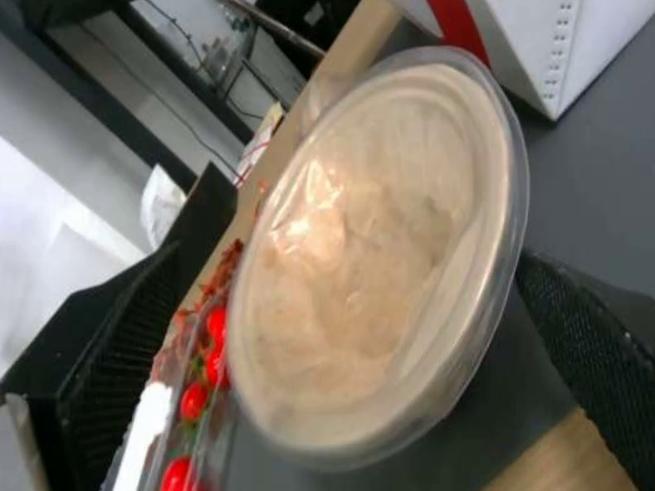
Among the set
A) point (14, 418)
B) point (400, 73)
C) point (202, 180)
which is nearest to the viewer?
point (14, 418)

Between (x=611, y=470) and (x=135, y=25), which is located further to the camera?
(x=135, y=25)

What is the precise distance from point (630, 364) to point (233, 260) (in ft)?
1.45

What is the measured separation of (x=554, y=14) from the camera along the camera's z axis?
0.567 feet

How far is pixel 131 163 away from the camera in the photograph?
0.94 m

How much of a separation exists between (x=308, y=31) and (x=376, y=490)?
2.60 m

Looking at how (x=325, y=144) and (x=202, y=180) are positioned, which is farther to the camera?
(x=202, y=180)

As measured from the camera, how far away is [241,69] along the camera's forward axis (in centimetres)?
170.3

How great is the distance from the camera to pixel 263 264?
265mm

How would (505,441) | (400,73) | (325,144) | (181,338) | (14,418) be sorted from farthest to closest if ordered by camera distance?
1. (181,338)
2. (325,144)
3. (400,73)
4. (505,441)
5. (14,418)

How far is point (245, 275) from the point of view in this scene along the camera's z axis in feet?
0.85

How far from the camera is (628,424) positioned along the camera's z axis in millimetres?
82

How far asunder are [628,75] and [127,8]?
1.33m

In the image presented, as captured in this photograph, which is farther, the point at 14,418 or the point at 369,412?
the point at 369,412

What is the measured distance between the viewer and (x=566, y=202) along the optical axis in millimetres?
176

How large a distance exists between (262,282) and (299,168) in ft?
0.23

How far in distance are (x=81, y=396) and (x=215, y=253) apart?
0.65 m

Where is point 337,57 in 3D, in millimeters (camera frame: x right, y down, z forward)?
(15, -223, 634)

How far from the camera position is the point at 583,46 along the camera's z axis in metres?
0.18

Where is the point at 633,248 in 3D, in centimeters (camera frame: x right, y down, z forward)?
(10.8, 0.1, 14.6)

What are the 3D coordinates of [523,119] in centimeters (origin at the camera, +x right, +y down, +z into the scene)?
(10.6, -5.1, 22.0)

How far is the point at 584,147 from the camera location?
18.1 cm
